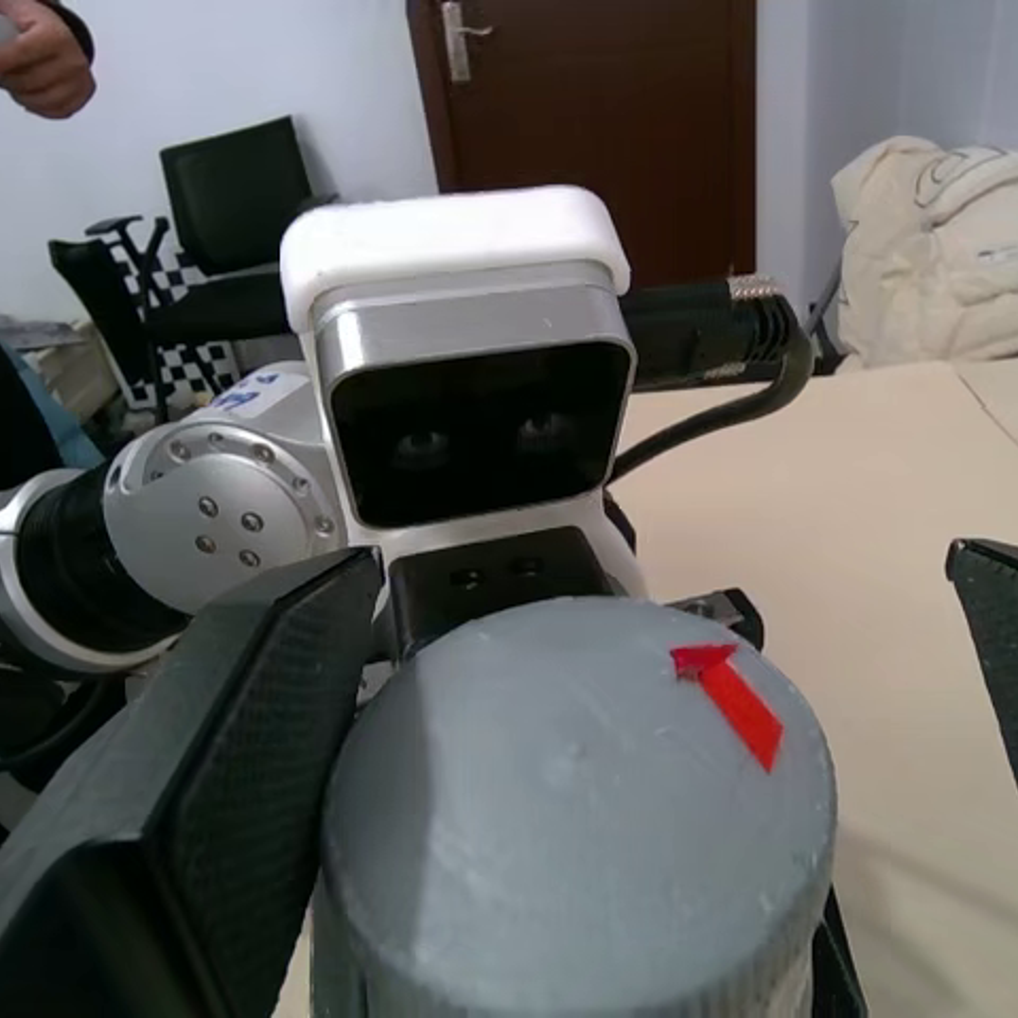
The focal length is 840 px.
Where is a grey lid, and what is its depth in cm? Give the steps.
Position in the image: (556, 836)
Endpoints: (327, 806), (834, 806)
Apparent size = 834 - 327 = 507 px
Physical size: about 4.7 cm
Depth = focal length * physical size / apparent size = 840 * 4.7 / 507 = 7.8 cm
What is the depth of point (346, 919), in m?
0.071
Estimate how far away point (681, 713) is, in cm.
8.0
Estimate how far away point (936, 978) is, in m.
0.251
